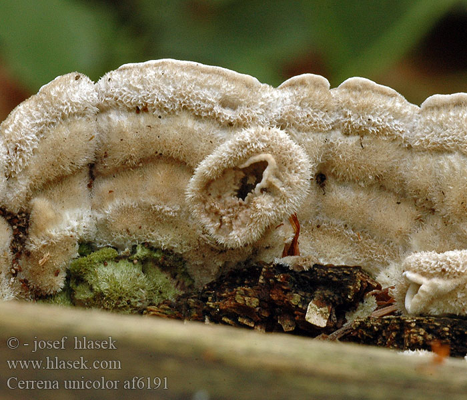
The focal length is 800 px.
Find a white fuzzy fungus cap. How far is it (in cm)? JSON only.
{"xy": [248, 186], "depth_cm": 10.7}
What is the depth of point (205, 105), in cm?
11.0
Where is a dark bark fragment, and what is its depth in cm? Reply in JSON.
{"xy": [277, 299], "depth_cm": 10.5}
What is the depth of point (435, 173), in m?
0.110
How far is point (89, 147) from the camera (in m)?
0.112
